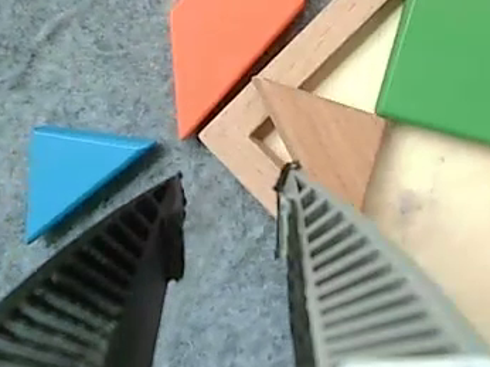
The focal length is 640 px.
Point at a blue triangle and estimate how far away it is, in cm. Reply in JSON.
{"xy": [71, 165], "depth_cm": 17.8}
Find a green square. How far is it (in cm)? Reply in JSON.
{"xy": [475, 48], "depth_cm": 15.2}
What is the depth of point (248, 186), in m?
0.168
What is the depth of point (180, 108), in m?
0.170
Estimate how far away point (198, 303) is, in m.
0.183
